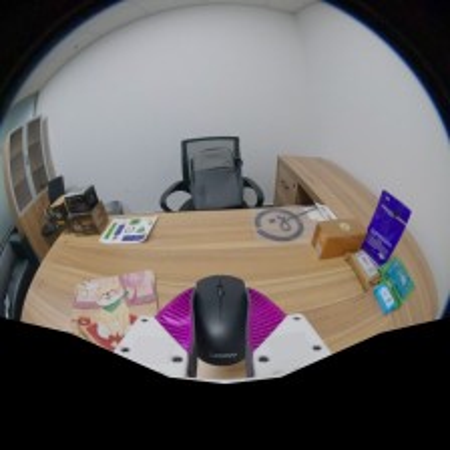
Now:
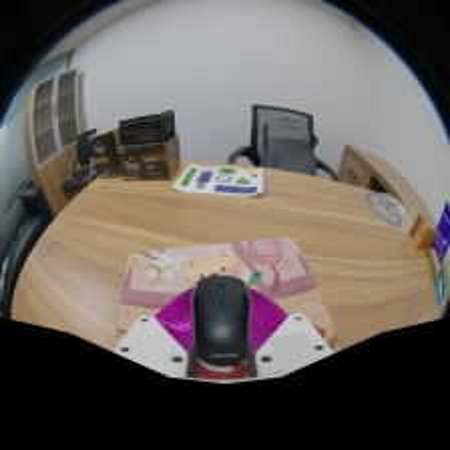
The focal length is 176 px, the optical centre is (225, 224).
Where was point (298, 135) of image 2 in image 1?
[222, 162]
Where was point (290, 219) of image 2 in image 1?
[159, 256]
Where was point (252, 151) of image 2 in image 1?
[184, 184]
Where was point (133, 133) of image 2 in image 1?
[74, 205]
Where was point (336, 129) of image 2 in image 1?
[273, 141]
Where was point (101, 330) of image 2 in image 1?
[66, 321]
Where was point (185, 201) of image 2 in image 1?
[104, 250]
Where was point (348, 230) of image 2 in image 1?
[206, 257]
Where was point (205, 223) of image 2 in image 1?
[110, 265]
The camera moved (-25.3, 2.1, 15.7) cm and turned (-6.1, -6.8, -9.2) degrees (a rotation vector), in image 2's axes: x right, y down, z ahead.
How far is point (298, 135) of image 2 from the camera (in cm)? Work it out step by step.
Match in image 1: (222, 162)
Lens distortion: too large to triangulate
Estimated depth ~ 88.9 cm
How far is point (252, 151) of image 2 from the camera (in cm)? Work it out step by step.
Match in image 1: (184, 184)
Lens distortion: too large to triangulate
Estimated depth ~ 105.0 cm
